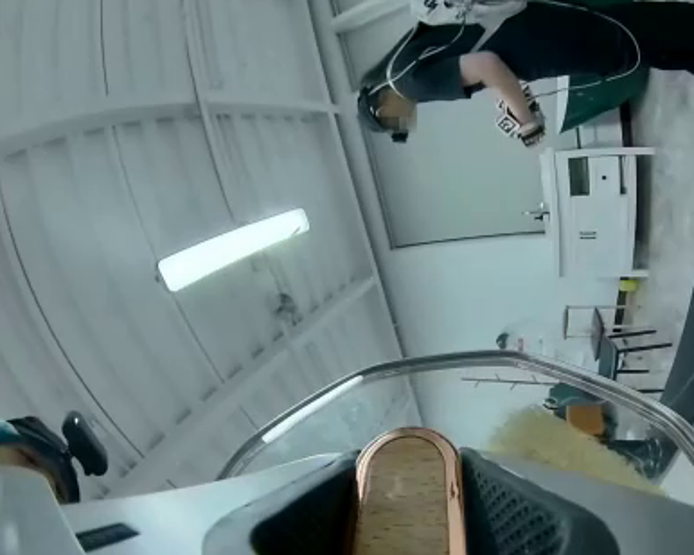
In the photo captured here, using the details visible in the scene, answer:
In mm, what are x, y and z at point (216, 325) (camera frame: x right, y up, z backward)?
(-946, -324, -1932)

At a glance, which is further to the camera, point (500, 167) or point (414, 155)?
point (414, 155)

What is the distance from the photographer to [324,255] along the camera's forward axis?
2.92 meters

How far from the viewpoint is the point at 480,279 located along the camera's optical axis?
274.7 cm

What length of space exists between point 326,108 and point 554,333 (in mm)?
3395

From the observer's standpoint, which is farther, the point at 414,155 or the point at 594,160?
the point at 414,155

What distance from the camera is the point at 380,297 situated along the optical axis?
133.06 inches

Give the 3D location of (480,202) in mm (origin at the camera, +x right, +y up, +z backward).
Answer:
(1321, 811, -2543)

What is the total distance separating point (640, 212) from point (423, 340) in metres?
2.84

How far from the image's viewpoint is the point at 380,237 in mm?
3356

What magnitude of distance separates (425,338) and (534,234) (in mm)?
1915

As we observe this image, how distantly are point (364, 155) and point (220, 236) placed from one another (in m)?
2.04

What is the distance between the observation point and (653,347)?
40.09 inches

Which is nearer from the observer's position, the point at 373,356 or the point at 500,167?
the point at 500,167

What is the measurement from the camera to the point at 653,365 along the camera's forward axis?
1.11m

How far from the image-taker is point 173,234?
177.8 centimetres

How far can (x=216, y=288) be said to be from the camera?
6.478ft

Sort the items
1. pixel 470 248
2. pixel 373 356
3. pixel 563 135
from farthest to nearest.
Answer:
pixel 373 356 → pixel 470 248 → pixel 563 135

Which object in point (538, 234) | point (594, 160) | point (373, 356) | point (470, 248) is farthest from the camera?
point (373, 356)

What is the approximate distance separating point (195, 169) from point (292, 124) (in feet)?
3.91

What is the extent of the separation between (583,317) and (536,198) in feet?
3.99

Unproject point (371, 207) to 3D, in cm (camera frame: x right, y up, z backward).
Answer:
(27.3, 84.3, -327.7)

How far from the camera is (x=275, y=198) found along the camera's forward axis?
249.0cm
